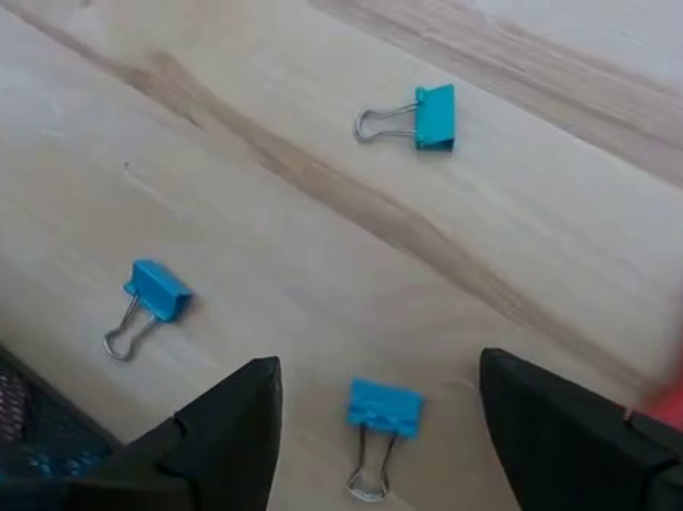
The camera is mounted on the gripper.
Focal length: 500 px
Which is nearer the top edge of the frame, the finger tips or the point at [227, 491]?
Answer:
the finger tips
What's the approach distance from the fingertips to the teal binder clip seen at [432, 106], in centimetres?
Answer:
4.5 cm
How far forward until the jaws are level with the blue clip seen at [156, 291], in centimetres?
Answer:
2.6 cm
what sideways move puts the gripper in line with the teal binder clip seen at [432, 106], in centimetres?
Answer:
1.7 cm right
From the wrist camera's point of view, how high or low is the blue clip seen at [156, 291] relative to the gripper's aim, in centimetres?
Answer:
0.8 cm up
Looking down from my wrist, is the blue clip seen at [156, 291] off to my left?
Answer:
yes
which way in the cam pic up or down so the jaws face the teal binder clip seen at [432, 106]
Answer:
up
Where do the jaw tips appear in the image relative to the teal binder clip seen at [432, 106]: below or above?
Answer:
below
